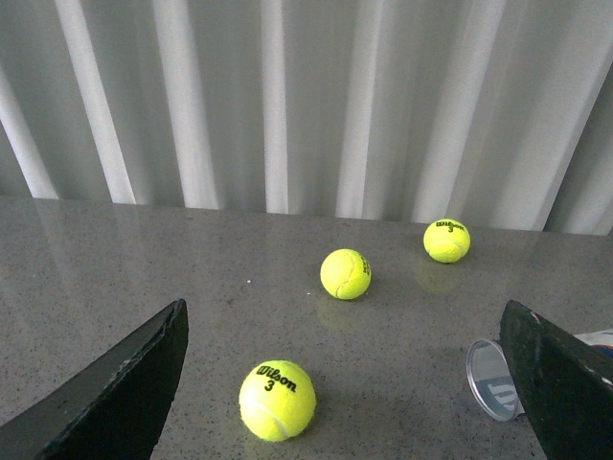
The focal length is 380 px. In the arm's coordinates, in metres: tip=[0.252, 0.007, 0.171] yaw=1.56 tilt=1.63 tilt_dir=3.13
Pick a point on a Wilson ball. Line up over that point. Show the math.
Wilson ball: pixel (346, 268)
Spot straight below the gripper: below the image
Offset right in the image ≈ 0.047 m
Offset up in the image ≈ 0.337 m
Image right, in the arm's axes = (cos(yaw), sin(yaw)) = (cos(1.56), sin(1.56)) = (0.011, 1.000)
Image up, in the arm's axes = (-sin(yaw), cos(yaw)) = (-1.000, 0.011)
Move = offset right × image right + offset up × image up = 0.047 × (0.011, 1.000) + 0.337 × (-1.000, 0.011) = (-0.336, 0.051) m
New position = tip + move = (0.252, 0.007) + (-0.336, 0.051) = (-0.084, 0.058) m
Length of the move = √((-0.336)² + 0.051²) = 0.340 m
Lined up before moving (within 0.02 m)? 0.340 ≥ 0.02, so no
